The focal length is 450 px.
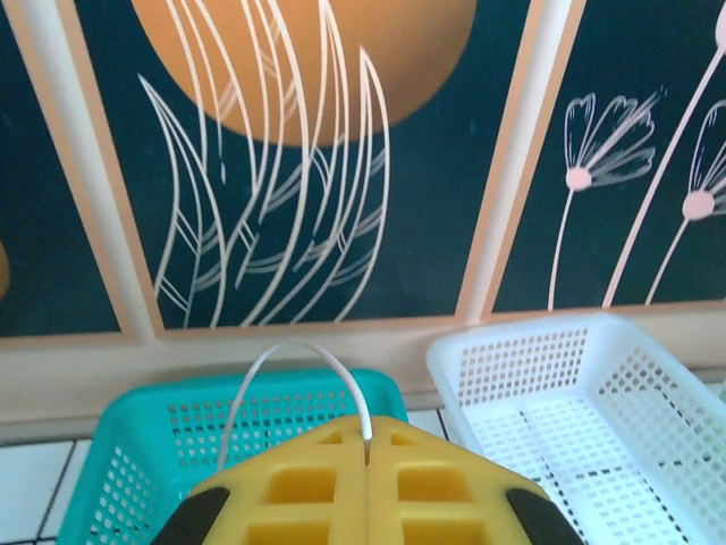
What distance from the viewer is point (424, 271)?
456 mm

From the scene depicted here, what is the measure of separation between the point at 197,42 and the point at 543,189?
31.4 cm

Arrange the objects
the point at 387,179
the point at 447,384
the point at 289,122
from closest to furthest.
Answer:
the point at 289,122, the point at 387,179, the point at 447,384

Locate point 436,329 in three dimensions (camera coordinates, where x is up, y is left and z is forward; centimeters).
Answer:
(-6.2, -8.5, 50.8)

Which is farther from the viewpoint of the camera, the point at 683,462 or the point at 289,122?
the point at 683,462

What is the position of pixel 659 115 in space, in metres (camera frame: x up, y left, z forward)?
(0.139, -0.260, 0.387)

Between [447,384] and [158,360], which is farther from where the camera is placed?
[158,360]

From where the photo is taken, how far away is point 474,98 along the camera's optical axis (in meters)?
0.36

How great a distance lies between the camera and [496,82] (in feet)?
1.15

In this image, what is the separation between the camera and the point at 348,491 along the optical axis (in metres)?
0.07

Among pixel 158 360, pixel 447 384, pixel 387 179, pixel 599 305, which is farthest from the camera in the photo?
pixel 599 305

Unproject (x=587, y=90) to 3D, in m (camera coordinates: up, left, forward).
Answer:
(0.151, -0.185, 0.364)

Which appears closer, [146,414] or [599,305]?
[146,414]

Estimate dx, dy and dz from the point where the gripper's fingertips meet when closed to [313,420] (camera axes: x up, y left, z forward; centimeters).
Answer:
(-11.1, 4.8, 35.2)

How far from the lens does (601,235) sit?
0.46 metres

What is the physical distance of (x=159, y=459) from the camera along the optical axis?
1.387 ft

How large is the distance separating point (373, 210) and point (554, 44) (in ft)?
0.63

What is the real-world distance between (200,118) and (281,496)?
1.063 feet

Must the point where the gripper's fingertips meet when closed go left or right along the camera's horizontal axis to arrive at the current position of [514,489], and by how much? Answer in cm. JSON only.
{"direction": "right", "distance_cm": 2.1}

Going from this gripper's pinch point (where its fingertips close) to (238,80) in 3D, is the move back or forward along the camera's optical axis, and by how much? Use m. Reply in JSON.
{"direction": "forward", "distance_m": 0.231}

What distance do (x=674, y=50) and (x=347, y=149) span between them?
27.2cm

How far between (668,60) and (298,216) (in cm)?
32.9

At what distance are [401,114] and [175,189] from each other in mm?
193

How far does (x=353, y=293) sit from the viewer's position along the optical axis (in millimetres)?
460

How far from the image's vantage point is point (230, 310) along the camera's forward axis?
45.1 centimetres

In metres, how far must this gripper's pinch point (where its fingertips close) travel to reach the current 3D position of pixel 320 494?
0.02

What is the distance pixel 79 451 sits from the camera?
1.523 ft
